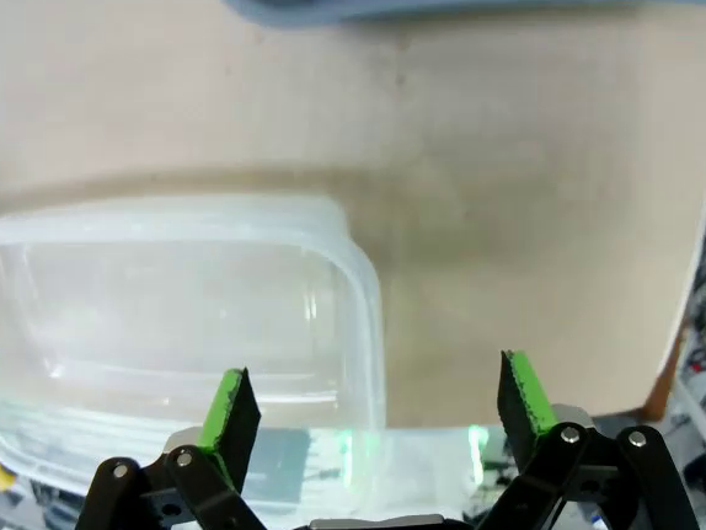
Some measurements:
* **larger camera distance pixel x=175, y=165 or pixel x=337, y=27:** pixel x=175, y=165
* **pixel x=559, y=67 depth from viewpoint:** 21.6 cm
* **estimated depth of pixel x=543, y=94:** 22.4 cm
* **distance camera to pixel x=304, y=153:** 24.7 cm
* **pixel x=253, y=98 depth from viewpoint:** 23.4 cm
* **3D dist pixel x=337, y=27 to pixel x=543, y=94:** 12.0 cm
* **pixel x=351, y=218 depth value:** 26.2 cm
